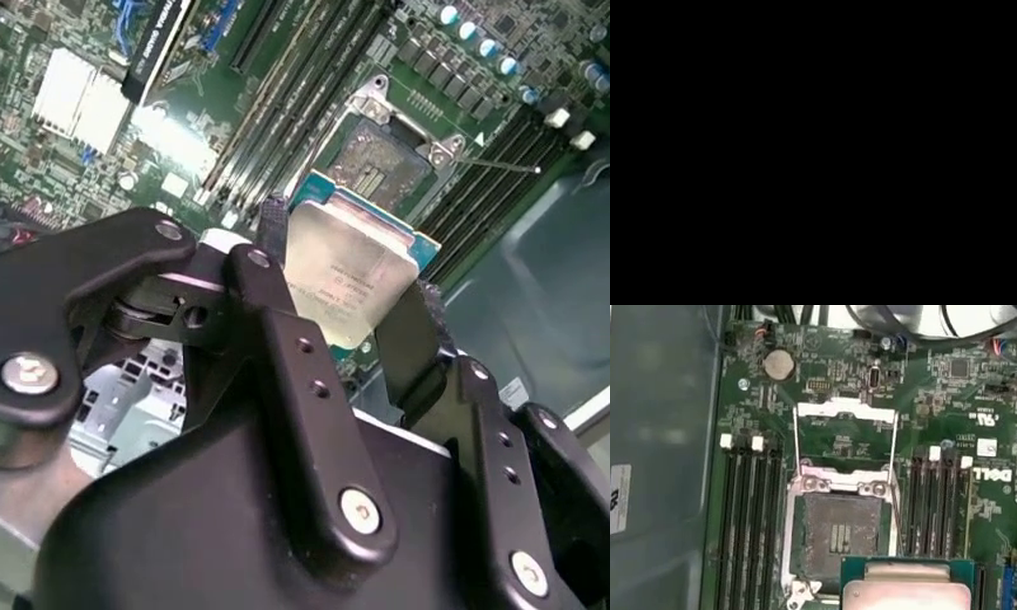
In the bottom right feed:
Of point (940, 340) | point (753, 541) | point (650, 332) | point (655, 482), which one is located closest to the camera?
point (650, 332)

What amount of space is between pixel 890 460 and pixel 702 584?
0.496 ft

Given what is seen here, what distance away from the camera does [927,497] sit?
0.305 meters

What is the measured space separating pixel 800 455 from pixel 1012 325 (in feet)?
0.546

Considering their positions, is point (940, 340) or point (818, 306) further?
point (818, 306)

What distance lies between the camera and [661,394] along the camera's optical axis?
0.817 feet

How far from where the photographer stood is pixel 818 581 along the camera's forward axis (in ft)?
1.034

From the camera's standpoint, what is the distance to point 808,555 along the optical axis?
0.316 meters

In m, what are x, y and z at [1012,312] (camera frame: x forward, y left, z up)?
(0.316, -0.143, 0.105)

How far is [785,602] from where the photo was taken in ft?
1.044

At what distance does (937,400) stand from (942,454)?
0.130 feet

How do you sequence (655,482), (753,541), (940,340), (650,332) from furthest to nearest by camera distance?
(753,541)
(940,340)
(655,482)
(650,332)

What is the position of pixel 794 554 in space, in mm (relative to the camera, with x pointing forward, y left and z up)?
(318, 12, -64)

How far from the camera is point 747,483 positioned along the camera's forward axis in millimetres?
321

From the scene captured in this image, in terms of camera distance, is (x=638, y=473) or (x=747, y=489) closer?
(x=638, y=473)

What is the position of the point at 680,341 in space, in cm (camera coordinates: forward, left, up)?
(26.7, 7.2, 6.4)

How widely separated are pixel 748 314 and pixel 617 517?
17.9 centimetres

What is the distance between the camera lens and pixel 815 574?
0.315m

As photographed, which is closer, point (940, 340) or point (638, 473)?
point (638, 473)

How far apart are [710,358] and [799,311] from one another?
0.074 m

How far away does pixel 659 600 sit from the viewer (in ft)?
0.904

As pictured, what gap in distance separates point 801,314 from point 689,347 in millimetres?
92

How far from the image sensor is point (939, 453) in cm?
29.1
